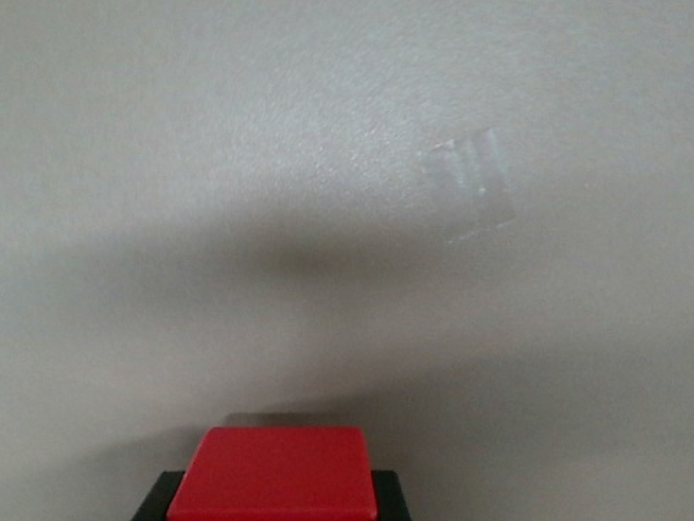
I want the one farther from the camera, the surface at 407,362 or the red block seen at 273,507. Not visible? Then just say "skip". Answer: The surface at 407,362.
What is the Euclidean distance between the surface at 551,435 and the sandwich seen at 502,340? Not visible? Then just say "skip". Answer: skip
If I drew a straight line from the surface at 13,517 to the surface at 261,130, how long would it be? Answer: 0.159 m.
